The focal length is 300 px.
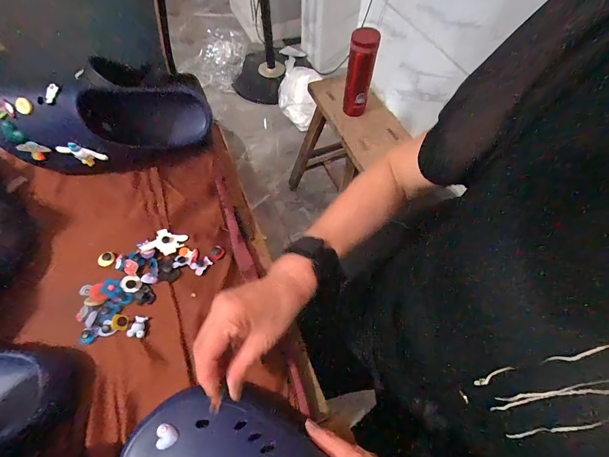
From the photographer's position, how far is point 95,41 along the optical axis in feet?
1.501

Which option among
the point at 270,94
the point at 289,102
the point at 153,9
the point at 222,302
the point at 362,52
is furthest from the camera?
the point at 270,94

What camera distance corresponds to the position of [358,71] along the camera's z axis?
63.2 cm

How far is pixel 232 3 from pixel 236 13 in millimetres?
55

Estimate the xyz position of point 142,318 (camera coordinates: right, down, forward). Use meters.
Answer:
(-0.200, 0.112, 0.367)

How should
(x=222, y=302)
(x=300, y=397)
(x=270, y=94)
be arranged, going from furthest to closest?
(x=270, y=94) > (x=300, y=397) > (x=222, y=302)

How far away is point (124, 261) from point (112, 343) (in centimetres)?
10.4

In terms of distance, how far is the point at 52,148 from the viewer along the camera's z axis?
0.420 meters

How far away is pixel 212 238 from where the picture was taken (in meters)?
0.423

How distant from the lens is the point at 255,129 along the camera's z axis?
4.089 ft

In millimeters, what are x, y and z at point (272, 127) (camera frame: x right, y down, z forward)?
(-133, -419, 1232)

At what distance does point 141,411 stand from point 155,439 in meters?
0.068

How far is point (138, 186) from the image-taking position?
46.5 cm

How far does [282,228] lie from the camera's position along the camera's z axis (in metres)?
1.081

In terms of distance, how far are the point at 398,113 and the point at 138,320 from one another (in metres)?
1.181

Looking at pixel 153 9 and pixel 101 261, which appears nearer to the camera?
pixel 101 261

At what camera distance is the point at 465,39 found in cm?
93.2

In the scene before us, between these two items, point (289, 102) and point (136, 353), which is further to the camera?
point (289, 102)

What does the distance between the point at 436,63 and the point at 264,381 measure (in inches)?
44.93

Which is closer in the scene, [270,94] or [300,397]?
[300,397]

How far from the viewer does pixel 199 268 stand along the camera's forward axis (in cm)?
39.9

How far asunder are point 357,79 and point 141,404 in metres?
0.679

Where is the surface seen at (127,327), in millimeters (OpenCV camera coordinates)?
(-214, 120, 359)
